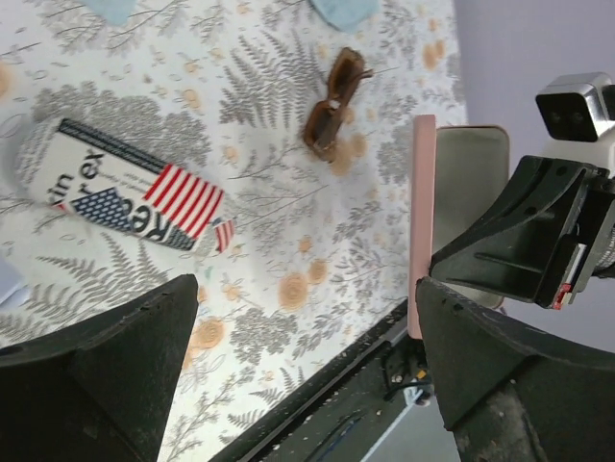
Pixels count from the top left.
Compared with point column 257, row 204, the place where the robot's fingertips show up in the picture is lower.
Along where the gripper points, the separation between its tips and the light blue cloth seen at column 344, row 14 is 41 cm.
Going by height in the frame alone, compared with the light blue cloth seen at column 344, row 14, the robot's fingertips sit lower.
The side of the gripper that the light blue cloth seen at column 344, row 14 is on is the right.
